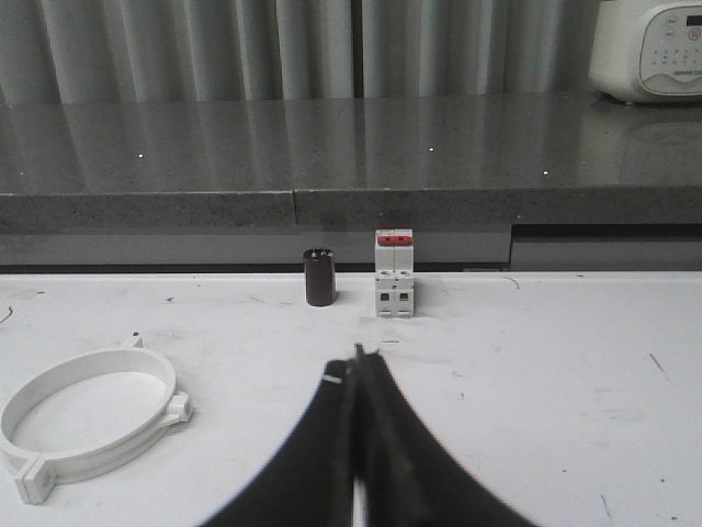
Input: Which would the camera see as farther away: the spot at pixel [226, 253] or the spot at pixel [318, 403]? Return JSON.
Output: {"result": "spot at pixel [226, 253]"}
Input: What is the depth value of the spot at pixel [575, 292]? (Unit: cm) Roughly is fine. Return JSON.
Output: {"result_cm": 53}
Input: The spot at pixel [161, 402] and the spot at pixel [575, 292]: distance? (Unit: cm) Roughly is fine. Return JSON.
Output: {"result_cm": 39}
Input: between the spot at pixel [81, 38] and the spot at pixel [48, 388] which is further from camera
Return JSON.
Output: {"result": "spot at pixel [81, 38]"}
Input: Can you tell me whether the spot at pixel [65, 323] or the spot at pixel [161, 402] is closer to the camera? Return JSON.
Output: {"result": "spot at pixel [161, 402]"}
Input: what's the real distance the spot at pixel [226, 253] to the spot at pixel [81, 38]
(Unit: cm) Roughly is fine. Return JSON.
Output: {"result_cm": 85}
Input: Can you estimate how far the spot at pixel [48, 388] is from the spot at pixel [65, 323]? (Unit: cm) Roughly is fine. Return JSON.
Output: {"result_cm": 11}
